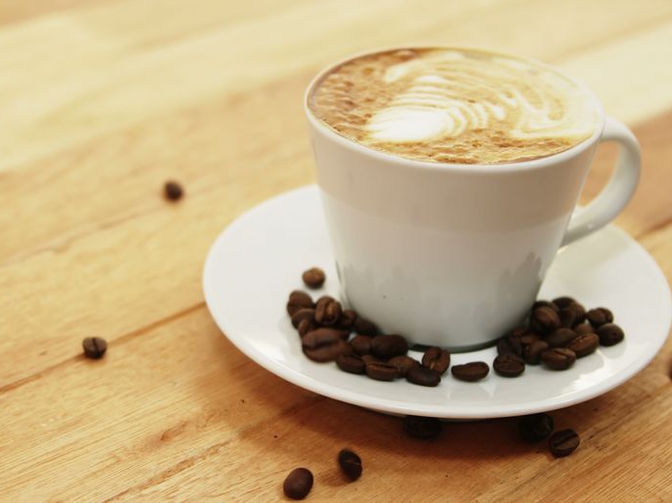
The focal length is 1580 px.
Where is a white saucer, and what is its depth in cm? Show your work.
Position in the image: (303, 245)
Endpoints: (202, 289), (660, 342)
Span in pixels = sqrt((660 - 202)^2 + (342 - 289)^2) = 461 px
Physical span: about 14.9 cm
Depth = focal length * physical span / span in pixels = 1580 * 14.9 / 461 = 51.1 cm
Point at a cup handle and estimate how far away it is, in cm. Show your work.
Position in the image: (613, 188)
Endpoints: (565, 245), (632, 133)
Span in pixels = sqrt((632 - 565)^2 + (245 - 133)^2) = 131 px
Physical span: about 4.4 cm
Depth = focal length * physical span / span in pixels = 1580 * 4.4 / 131 = 53.1 cm
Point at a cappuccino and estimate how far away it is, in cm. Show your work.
Position in the image: (454, 106)
Endpoints: (308, 96), (601, 117)
Span in pixels = sqrt((601 - 308)^2 + (117 - 96)^2) = 294 px
Physical span: about 9.2 cm
Depth = focal length * physical span / span in pixels = 1580 * 9.2 / 294 = 49.4 cm
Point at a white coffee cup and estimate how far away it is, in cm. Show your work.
Position in the image: (456, 231)
Endpoints: (333, 248), (628, 200)
Span in pixels = sqrt((628 - 333)^2 + (248 - 200)^2) = 299 px
Physical span: about 9.2 cm
Depth = focal length * physical span / span in pixels = 1580 * 9.2 / 299 = 48.6 cm
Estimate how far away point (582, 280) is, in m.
0.529
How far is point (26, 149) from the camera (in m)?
0.651
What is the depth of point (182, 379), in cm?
50.9
